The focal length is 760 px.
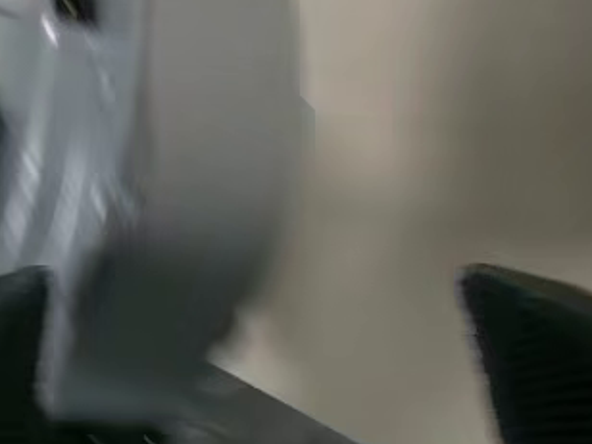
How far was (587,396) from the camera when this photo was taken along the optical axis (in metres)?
0.081

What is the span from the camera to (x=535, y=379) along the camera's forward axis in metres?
0.090

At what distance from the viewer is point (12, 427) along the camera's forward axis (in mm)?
78

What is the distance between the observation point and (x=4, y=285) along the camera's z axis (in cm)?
8.6

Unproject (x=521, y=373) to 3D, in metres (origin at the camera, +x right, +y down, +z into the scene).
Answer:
(0.026, 0.017, 0.093)

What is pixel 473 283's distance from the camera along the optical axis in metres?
0.106

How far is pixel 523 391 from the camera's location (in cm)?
9.2

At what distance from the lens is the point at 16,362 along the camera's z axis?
0.081m

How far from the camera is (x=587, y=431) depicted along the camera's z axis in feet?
0.265

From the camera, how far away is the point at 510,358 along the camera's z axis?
3.78 inches

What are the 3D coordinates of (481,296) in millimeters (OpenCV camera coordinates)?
(24, 10, 104)
